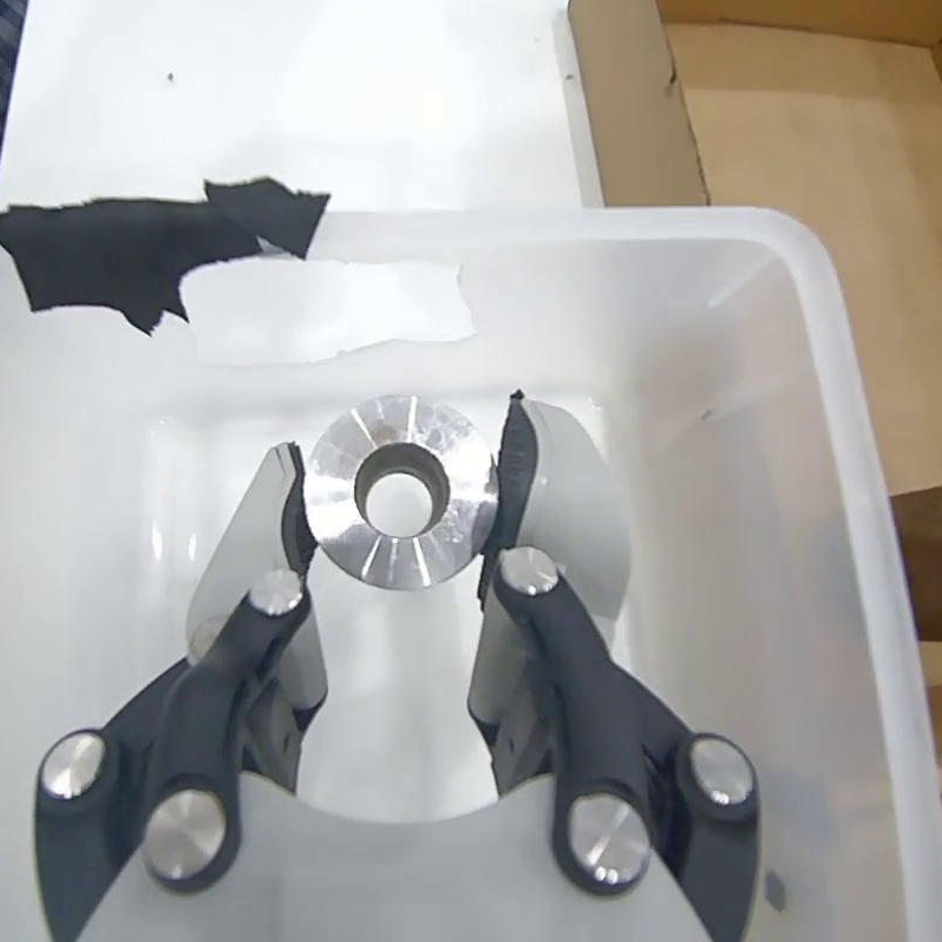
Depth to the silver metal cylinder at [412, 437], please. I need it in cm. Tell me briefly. The depth of the silver metal cylinder at [412, 437] is 11.6 centimetres.
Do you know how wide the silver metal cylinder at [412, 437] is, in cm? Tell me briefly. Measured across, the silver metal cylinder at [412, 437] comes to 3.8 centimetres.
